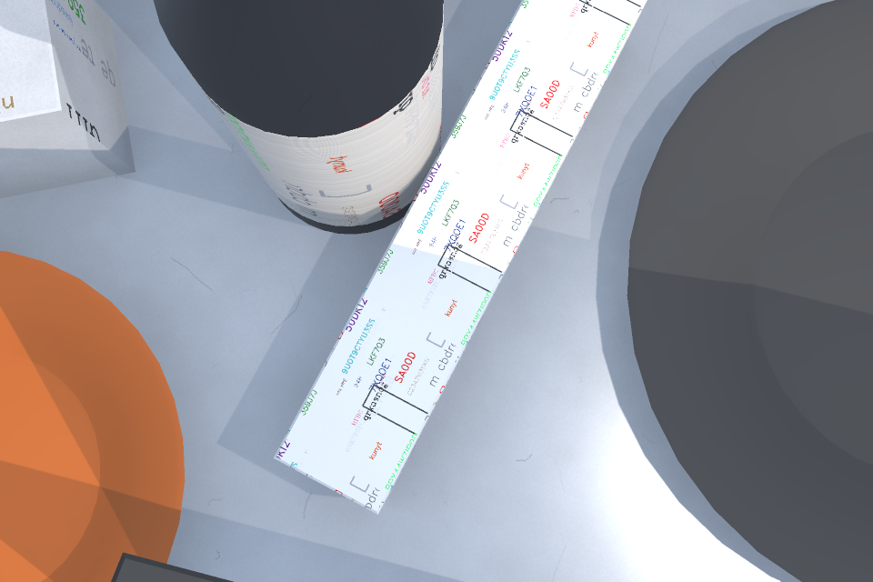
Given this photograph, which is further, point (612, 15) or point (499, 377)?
point (499, 377)

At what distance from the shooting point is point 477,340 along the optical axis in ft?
1.150

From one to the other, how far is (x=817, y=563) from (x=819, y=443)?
43mm

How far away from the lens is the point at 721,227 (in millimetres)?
347

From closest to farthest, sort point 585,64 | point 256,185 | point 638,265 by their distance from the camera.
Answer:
point 585,64 → point 638,265 → point 256,185

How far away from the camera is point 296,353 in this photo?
350 millimetres

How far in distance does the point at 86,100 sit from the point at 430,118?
0.401 feet

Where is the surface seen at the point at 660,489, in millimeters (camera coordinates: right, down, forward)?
(82, 73, 343)

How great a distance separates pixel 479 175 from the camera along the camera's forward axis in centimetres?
31.0

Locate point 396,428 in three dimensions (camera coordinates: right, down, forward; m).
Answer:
(-0.013, 0.044, 0.298)

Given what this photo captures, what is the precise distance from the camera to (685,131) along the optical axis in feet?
1.131

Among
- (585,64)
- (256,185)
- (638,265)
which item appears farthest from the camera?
(256,185)

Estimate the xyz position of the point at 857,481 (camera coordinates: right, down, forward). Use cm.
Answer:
(15.2, 6.9, 33.7)

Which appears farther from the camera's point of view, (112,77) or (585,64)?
(112,77)

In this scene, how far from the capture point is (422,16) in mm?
214

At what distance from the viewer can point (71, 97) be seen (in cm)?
30.0

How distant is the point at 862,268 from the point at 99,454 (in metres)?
0.291

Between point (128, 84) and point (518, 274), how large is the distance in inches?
6.66

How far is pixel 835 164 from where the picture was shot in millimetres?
356

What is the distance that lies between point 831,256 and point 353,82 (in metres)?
0.221

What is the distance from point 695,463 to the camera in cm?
32.8

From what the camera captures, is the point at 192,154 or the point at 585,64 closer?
the point at 585,64
